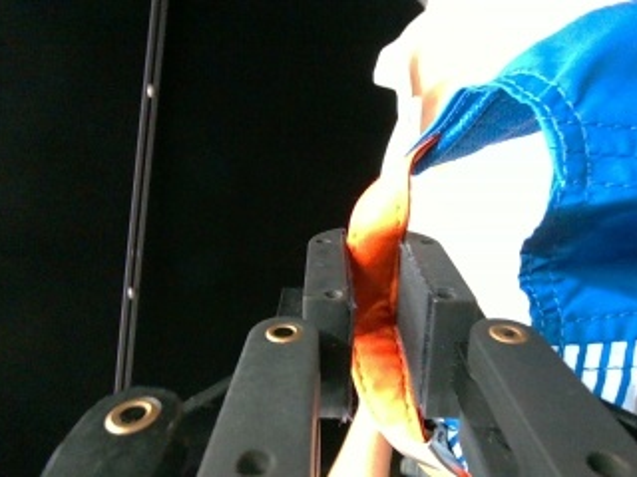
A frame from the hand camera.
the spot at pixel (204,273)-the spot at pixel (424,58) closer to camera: spot at pixel (424,58)
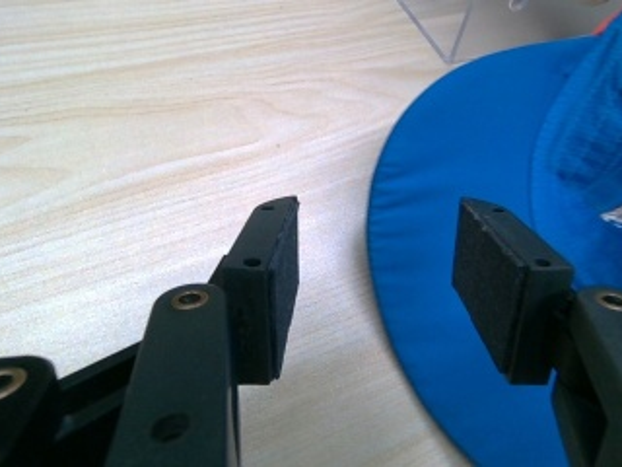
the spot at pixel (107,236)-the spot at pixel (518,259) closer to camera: spot at pixel (518,259)
